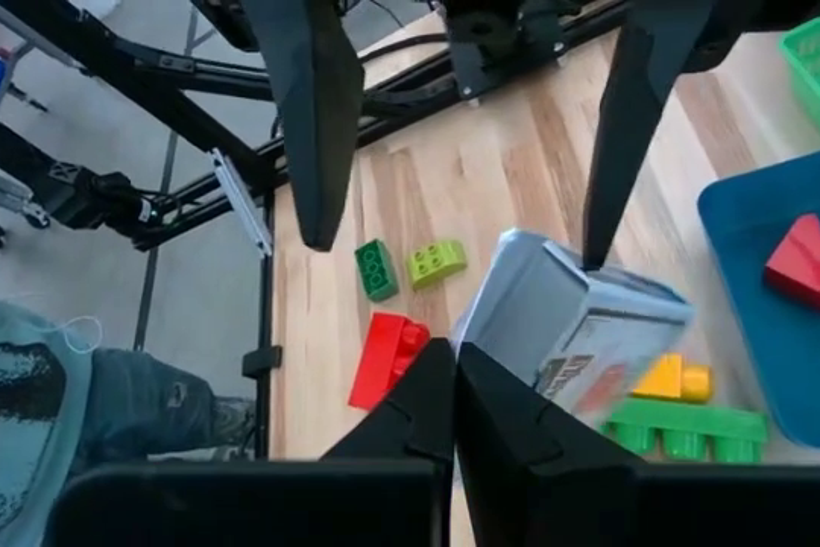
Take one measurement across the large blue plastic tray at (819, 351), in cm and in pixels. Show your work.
True size ≈ 19.5 cm
Opposite edges: (794, 160), (794, 441)
Size in pixels = 441 − 160 = 281 px
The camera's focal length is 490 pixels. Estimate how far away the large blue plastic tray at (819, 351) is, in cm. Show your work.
Depth = focal length × true size / size in pixels = 490 × 19.5 / 281 = 34.0 cm
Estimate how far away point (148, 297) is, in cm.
225.4
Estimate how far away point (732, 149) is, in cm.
42.2
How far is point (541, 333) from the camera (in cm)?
11.6
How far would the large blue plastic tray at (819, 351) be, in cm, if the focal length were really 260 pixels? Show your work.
Depth = focal length × true size / size in pixels = 260 × 19.5 / 281 = 18.0 cm
